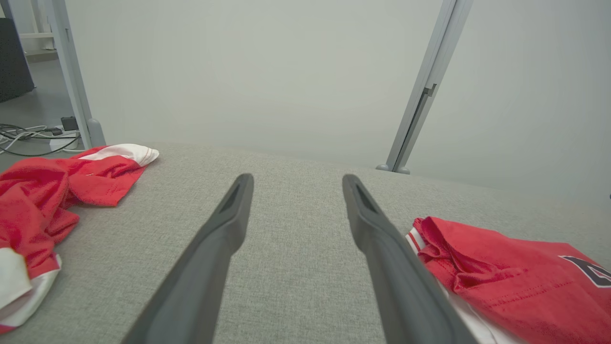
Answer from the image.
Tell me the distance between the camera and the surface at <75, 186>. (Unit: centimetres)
Approx. 25.3 cm.

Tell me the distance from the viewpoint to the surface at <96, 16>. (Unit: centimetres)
Approx. 58.8 cm.

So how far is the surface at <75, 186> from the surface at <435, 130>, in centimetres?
Approx. 78.5 cm.

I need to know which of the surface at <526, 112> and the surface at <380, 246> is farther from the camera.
The surface at <526, 112>.

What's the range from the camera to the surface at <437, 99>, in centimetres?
Approx. 63.7 cm.

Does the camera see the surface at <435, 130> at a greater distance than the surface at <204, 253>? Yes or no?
Yes.

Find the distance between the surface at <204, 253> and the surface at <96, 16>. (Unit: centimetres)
Approx. 85.4 cm.

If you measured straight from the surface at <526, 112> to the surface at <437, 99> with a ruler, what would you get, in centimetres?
Approx. 25.9 cm.

